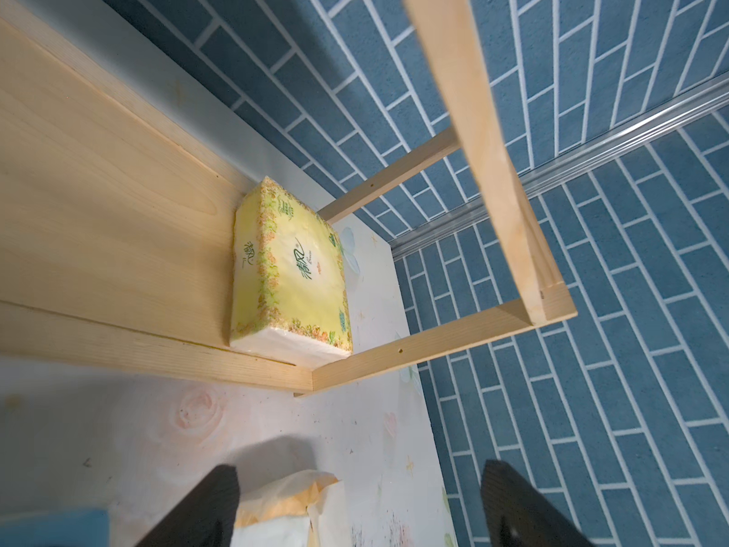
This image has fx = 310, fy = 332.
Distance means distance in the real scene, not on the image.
(1) need distance the spot at (377,460) to the spot at (686,268)
Roughly is fine.
Solution: Estimated: 21 inches.
(2) Could you work out the distance between the spot at (308,230) and the spot at (568,242)? Roughly is fine.
Solution: roughly 20 inches
(3) the depth at the spot at (377,460)? Roughly is fine.
Solution: That's 14 inches.
(4) Compute the depth of the spot at (308,230) in camera coordinates. Roughly is fine.
Solution: The camera is 10 inches from the spot at (308,230).
(5) For the spot at (359,319) and the spot at (568,242), whose distance to the camera is larger?
Solution: It's the spot at (568,242).
(6) Who's closer to the camera, the spot at (686,268) or the spot at (135,257)?
Solution: That's the spot at (135,257).
(7) How far is the spot at (135,257) away from the spot at (359,319)? Roughly is fine.
Solution: Best guess: 12 inches.
(8) Tell me the distance from the viewpoint to the spot at (305,81). Roughly is fine.
Solution: Depth: 14 inches.
